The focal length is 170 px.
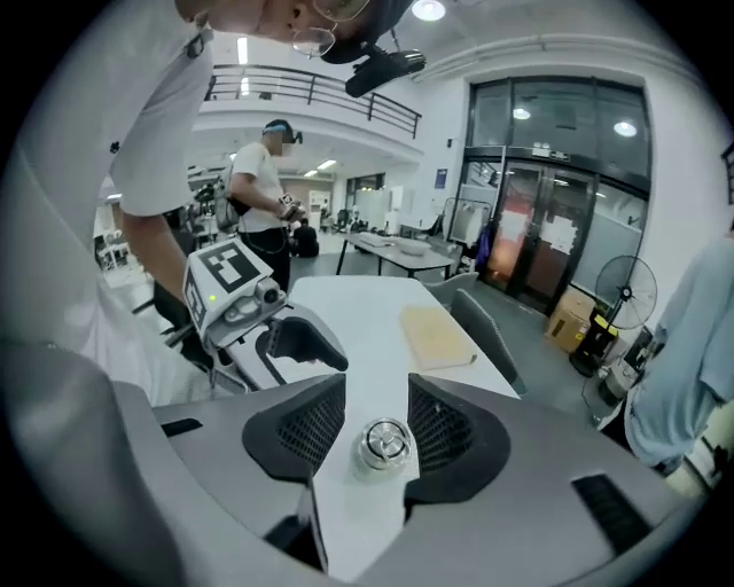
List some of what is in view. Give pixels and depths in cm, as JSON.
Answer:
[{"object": "cup", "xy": [384, 446], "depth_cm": 14.5}]

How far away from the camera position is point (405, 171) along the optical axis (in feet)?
13.048

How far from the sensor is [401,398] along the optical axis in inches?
12.82

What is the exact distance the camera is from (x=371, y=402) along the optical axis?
1.025ft

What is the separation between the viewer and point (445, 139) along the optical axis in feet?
9.396

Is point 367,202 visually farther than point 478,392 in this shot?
Yes

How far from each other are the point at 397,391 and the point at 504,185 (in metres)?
3.754

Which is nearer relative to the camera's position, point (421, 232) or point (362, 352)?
point (362, 352)

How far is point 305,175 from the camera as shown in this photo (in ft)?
13.830

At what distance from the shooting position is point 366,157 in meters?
3.594

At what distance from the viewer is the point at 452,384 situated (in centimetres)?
9.0

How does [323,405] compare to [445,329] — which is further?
[445,329]

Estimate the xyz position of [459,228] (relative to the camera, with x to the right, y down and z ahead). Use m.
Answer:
(1.723, -1.290, 3.219)

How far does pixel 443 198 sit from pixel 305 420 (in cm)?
417.6

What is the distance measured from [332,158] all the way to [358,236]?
11.396 feet

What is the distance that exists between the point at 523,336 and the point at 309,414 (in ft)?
8.588

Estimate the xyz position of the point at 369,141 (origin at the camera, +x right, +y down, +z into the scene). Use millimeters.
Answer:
(-100, -3028, 2839)

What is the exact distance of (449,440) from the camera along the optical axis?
0.068 metres
